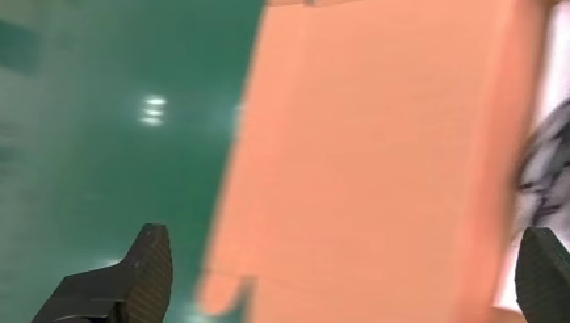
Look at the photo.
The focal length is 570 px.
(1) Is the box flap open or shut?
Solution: The box flap is open, folded outward over the green surface.
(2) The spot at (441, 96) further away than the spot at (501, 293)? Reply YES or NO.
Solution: YES
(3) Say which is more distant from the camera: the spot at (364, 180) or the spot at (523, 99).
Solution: The spot at (364, 180)
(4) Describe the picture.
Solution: A blurry close-up shows an orange-tan cardboard box flap over a shiny green surface, with part of a grey and black item at the right and dark gripper fingers at the bottom corners.
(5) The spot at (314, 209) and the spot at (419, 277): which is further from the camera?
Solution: The spot at (314, 209)
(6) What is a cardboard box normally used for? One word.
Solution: Storage
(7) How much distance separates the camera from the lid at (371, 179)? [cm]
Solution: 46 cm
